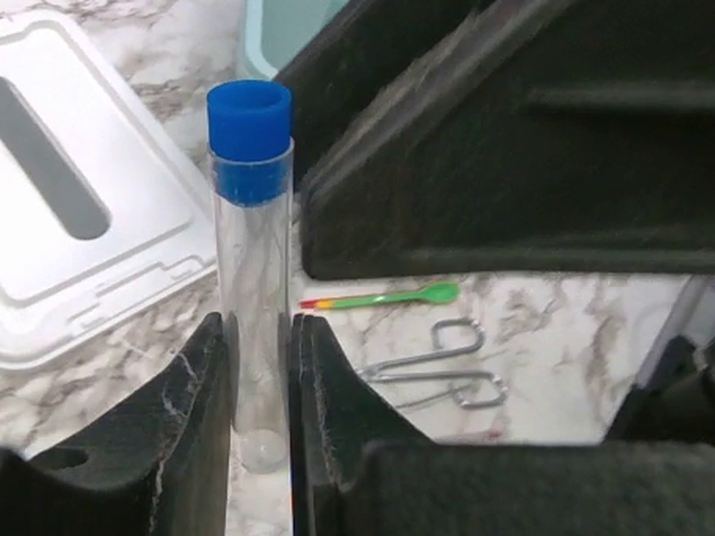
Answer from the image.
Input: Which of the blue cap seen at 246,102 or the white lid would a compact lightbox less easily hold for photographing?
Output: the white lid
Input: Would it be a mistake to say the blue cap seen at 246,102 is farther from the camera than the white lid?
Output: yes
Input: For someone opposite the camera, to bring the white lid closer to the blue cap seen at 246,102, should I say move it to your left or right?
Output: left
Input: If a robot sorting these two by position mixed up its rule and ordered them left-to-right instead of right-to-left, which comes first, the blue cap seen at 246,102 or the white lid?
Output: the white lid
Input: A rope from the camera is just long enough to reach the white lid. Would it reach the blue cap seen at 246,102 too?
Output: yes
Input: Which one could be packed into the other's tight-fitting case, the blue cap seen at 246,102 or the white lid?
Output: the blue cap
